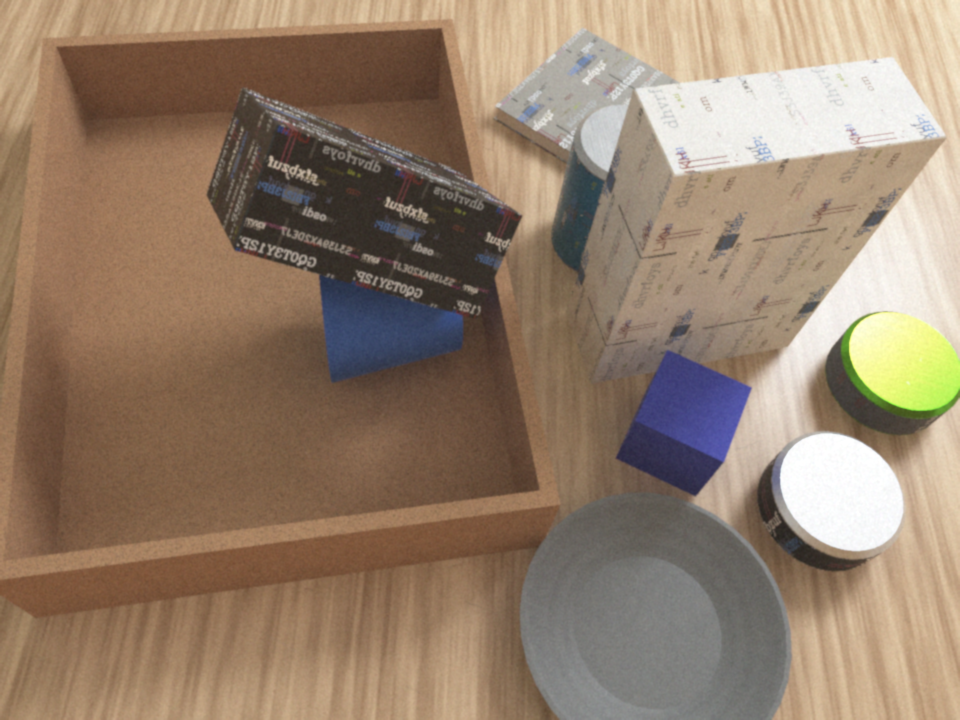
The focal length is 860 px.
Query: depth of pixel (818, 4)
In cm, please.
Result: 83.4 cm.
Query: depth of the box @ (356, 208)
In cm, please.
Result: 45.3 cm.
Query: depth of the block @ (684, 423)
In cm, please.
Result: 52.9 cm.
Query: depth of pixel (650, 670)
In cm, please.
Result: 50.7 cm.
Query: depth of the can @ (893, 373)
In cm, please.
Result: 58.7 cm.
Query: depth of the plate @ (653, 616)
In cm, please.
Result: 52.3 cm.
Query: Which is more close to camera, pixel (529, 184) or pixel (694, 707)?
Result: Should be pixel (694, 707).
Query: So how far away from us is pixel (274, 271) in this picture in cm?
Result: Around 62.7 cm.
